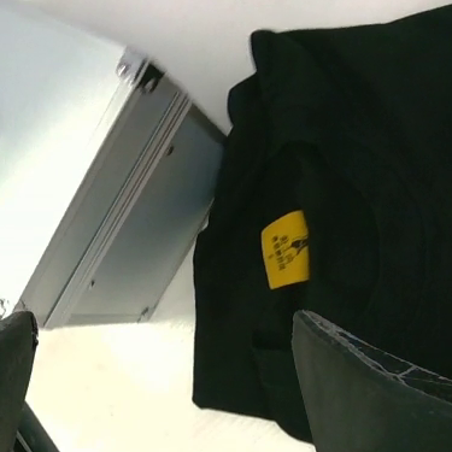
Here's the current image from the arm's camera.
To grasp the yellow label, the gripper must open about 1.1 in.
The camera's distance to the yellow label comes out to 11.9 in.
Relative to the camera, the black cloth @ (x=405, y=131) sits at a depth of 11.4 in.
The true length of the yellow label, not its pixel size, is 1.8 in.
